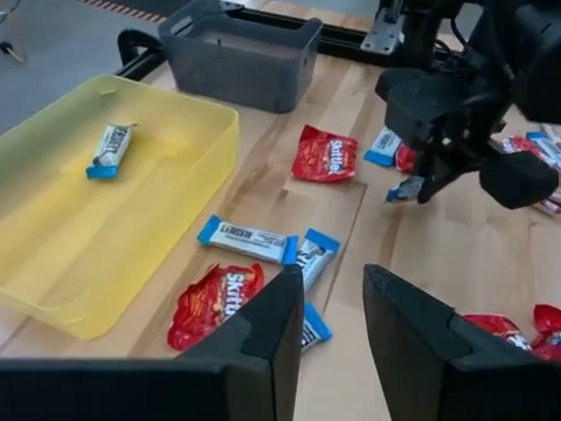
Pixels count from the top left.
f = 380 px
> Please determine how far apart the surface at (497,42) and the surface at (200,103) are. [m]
0.281 meters
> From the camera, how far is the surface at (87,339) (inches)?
11.9 inches
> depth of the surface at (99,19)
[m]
2.721 meters
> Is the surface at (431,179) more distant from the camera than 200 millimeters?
Yes
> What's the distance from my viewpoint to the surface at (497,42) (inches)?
10.1 inches
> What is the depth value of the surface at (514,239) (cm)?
37.6 centimeters
